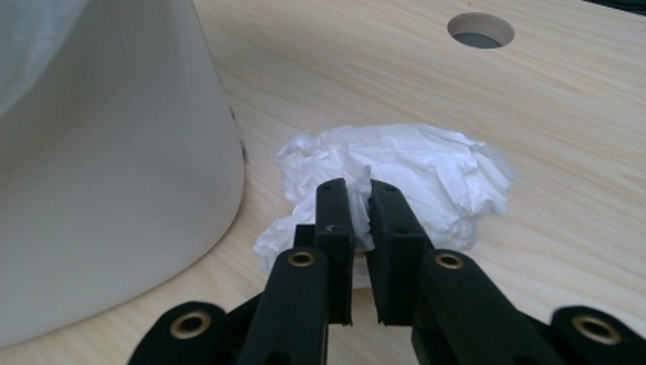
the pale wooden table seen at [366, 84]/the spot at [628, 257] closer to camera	The spot at [628, 257]
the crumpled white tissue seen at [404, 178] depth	12.4 cm
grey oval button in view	No
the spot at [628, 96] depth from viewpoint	20.7 cm
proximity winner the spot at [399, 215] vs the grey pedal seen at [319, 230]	Not found
